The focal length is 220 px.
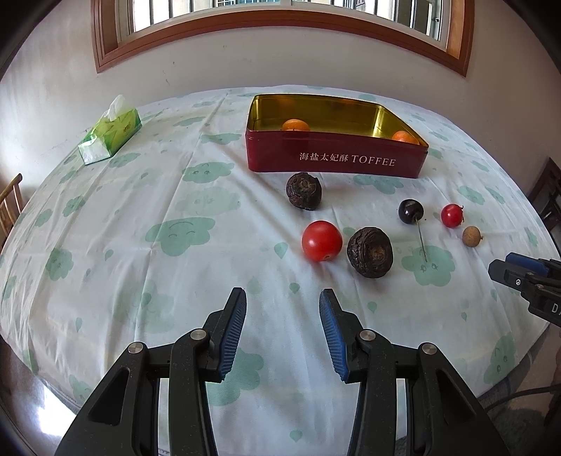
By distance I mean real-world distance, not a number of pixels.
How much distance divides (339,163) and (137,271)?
240 mm

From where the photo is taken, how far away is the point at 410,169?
0.240 meters

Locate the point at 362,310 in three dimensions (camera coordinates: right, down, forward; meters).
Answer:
(0.057, 0.052, 0.142)

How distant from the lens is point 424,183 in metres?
0.245

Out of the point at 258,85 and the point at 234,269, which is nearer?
the point at 234,269

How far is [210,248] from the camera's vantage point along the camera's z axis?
17.4 centimetres

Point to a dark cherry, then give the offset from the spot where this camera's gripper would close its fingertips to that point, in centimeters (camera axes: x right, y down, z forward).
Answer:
(411, 211), offset (12.7, -6.1, 5.4)

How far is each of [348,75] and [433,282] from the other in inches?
29.87

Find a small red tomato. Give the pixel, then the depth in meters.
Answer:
(451, 215), 0.184 meters

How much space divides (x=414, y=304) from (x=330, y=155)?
6.93 inches

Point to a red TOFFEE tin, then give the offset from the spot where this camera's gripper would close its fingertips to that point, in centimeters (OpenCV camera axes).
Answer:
(336, 159), offset (6.2, -12.5, 10.1)

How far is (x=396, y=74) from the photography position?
553mm

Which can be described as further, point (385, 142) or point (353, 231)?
point (385, 142)

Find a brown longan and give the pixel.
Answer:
[470, 236]

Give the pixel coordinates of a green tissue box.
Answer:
(109, 131)

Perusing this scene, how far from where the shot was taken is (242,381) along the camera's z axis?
0.364 feet

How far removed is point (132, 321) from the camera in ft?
0.421

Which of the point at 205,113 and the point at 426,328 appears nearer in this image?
the point at 426,328

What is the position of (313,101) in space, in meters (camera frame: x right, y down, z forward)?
(0.055, -0.242, 0.326)

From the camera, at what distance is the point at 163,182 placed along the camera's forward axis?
0.766 ft

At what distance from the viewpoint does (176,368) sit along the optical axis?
0.056 meters

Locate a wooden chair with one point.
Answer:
(8, 188)

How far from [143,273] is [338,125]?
0.370 m
